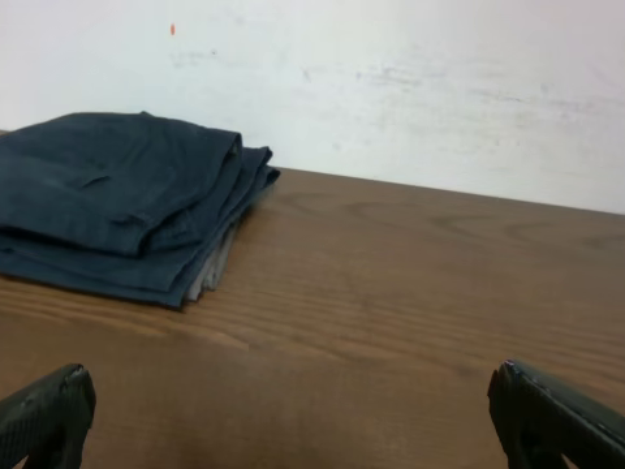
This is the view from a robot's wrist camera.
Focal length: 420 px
Pixel x=418, y=100 appears at a camera distance of 55.2 centimetres.
The 3D distance between pixel x=535, y=52 and pixel x=453, y=123 comes to 12.0 centimetres.
Pixel x=389, y=232 appears at a camera distance of 49.2 centimetres.
From where the picture was taken, pixel x=168, y=328 is about 31.8 centimetres away.
Along the camera's viewing axis, pixel x=72, y=338 is 29.6 centimetres out.
